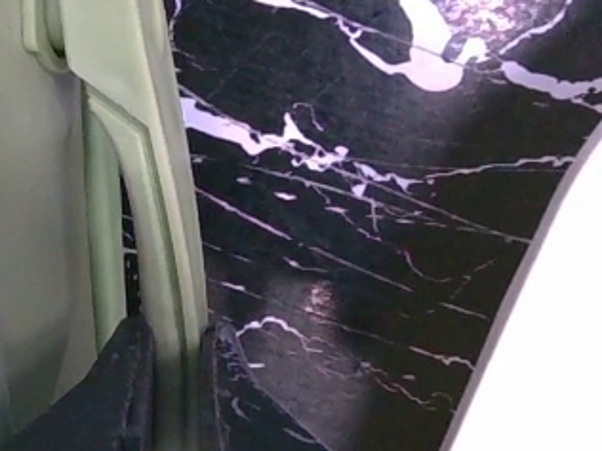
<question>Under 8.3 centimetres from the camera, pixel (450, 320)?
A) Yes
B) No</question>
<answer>B)</answer>
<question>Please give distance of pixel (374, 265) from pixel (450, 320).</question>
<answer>2.5 centimetres</answer>
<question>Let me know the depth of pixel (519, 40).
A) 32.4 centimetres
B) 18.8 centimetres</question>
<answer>B)</answer>
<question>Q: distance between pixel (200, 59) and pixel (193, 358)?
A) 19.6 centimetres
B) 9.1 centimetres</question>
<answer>B)</answer>
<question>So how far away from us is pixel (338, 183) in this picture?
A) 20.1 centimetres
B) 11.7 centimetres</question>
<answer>A)</answer>
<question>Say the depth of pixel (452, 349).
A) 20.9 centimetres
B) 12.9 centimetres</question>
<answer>A)</answer>
